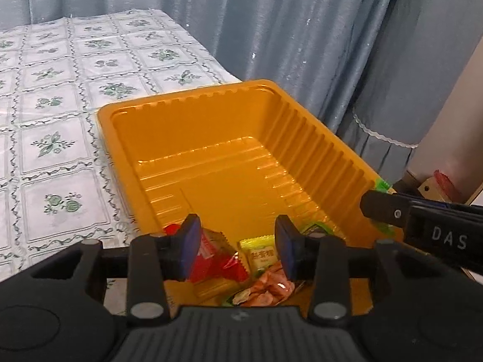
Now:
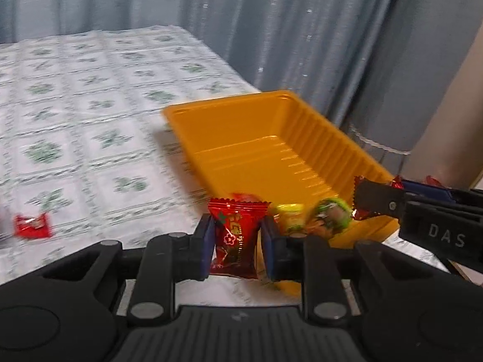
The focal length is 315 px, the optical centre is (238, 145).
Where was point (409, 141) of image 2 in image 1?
[417, 134]
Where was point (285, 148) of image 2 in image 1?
[263, 153]
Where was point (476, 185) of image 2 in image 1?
out of view
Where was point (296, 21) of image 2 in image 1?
[293, 3]
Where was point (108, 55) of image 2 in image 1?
[71, 44]
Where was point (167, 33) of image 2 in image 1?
[143, 17]
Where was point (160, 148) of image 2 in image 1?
[104, 156]
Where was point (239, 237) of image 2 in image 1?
moved
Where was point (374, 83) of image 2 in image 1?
[379, 70]
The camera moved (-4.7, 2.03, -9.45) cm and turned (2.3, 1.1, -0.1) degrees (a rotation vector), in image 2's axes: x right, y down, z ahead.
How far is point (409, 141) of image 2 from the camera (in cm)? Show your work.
In image 1: (417, 134)
Lens distortion: too large to triangulate
Estimated depth ≈ 130.2 cm
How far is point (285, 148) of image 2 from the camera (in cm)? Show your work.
In image 1: (263, 153)
Lens distortion: small
Corrected for the turn = (263, 153) rotated by (-2.3, -1.1, 0.1) degrees = (257, 166)
Disparity in x = 257 - 285 = -28 px
Pixels from centre = 257 - 238 = 19 px
Depth = (focal length * move right - pixels from centre * move ahead) / disparity = (315 * (-4.7) - 19 * (-9.45)) / (-28) = (-1480.5 - (-179.55)) / (-28) = -1300.95 / (-28) = 46.5 cm
